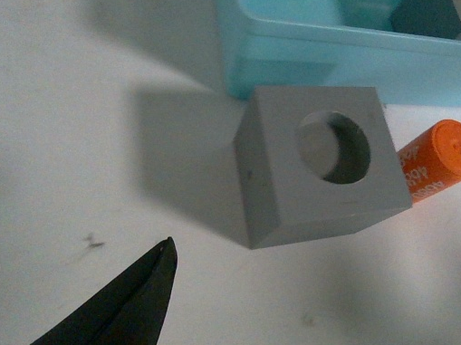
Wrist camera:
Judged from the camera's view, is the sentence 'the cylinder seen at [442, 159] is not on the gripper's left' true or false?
true

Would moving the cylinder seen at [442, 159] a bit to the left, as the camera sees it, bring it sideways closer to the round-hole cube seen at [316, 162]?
yes

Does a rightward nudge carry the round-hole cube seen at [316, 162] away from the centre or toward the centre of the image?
away from the centre

